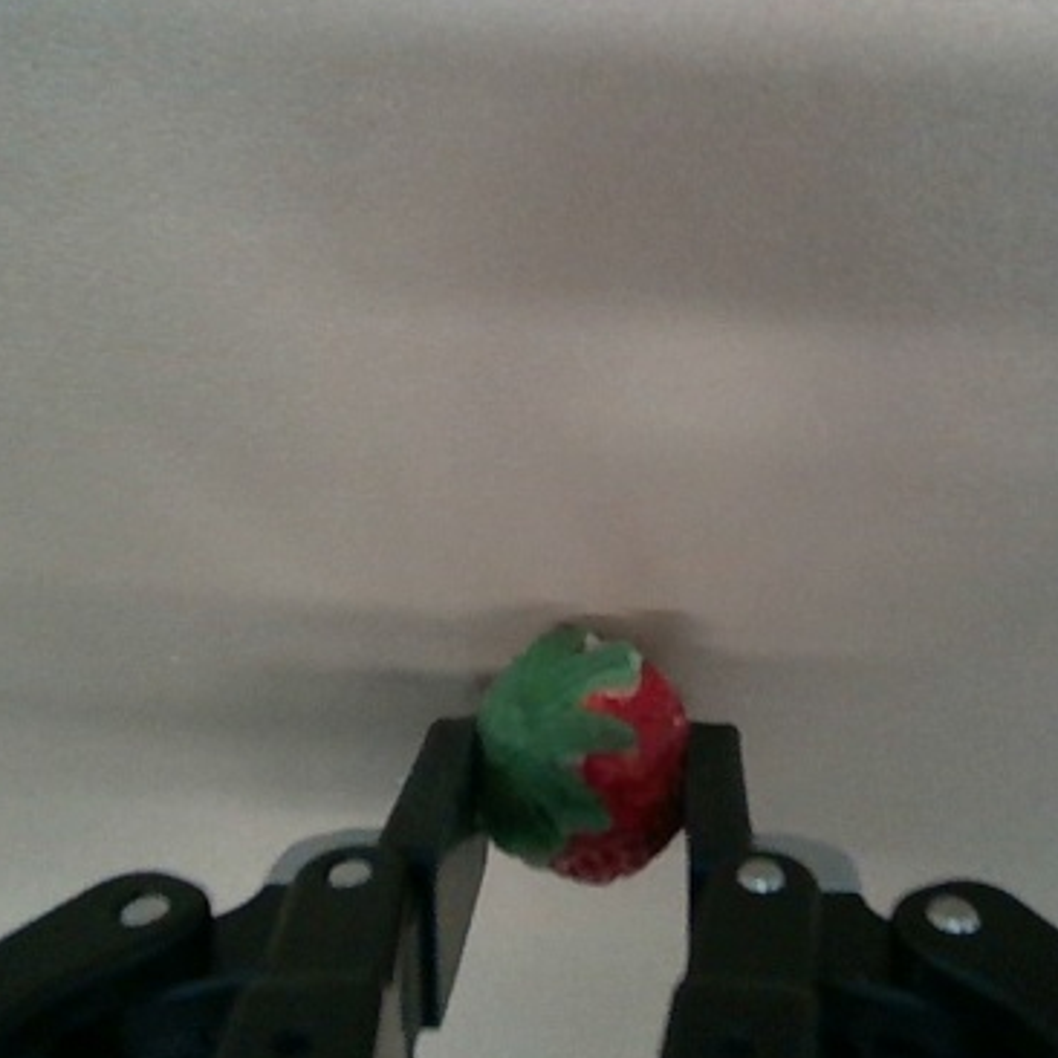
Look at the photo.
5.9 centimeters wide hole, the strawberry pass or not yes
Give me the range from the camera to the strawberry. 14.2 centimeters
